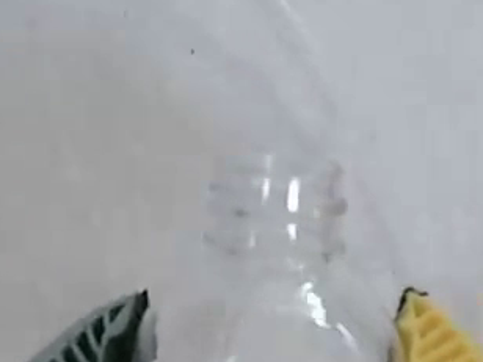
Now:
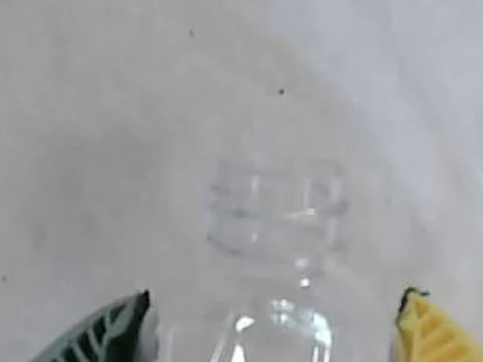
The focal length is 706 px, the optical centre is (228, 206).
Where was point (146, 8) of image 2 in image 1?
[77, 20]
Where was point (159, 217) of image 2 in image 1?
[94, 161]
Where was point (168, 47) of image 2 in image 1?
[94, 44]
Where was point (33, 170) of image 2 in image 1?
out of view
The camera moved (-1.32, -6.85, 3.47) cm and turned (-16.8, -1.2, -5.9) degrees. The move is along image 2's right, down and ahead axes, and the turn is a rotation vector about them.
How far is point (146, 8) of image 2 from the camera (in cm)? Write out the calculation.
Match in image 1: (77, 20)
Lens distortion: small
Corrected for the turn = (77, 20) rotated by (16.8, 1.2, 5.9) degrees = (107, -243)
Shift in y = -243 - 8 = -251 px
Pixels from centre = -243 - 206 = -449 px
Depth = (focal length * move down - pixels from centre * move ahead) / shift = (706 * (-6.85) - (-449) * 3.47) / (-251) = (-4836.1 - (-1558.03)) / (-251) = -3278.07 / (-251) = 13.1 cm
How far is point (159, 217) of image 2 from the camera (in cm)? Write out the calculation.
Match in image 1: (94, 161)
Lens distortion: small
Corrected for the turn = (94, 161) rotated by (16.8, 1.2, 5.9) degrees = (118, -70)
Shift in y = -70 - 217 = -287 px
Pixels from centre = -70 - 206 = -276 px
Depth = (focal length * move down - pixels from centre * move ahead) / shift = (706 * (-6.85) - (-276) * 3.47) / (-287) = (-4836.1 - (-957.72)) / (-287) = -3878.38 / (-287) = 13.5 cm
